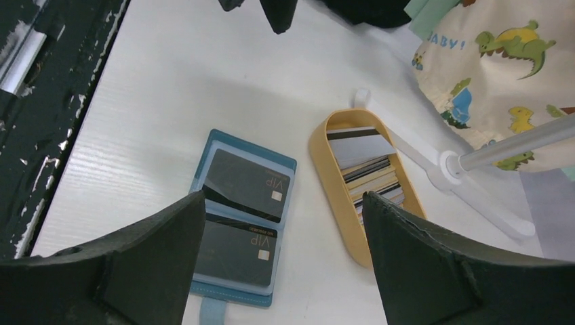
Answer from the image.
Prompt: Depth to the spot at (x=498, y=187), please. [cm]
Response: 51.1cm

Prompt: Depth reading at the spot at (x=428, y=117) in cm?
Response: 49.5cm

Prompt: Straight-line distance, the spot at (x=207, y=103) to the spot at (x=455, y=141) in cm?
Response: 42.1cm

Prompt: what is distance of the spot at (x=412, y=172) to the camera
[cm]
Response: 43.1cm

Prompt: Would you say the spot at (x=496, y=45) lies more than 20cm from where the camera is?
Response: yes

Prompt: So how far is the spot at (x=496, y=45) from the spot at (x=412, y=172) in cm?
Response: 19.4cm

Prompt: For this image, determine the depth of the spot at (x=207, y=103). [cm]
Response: 32.4cm

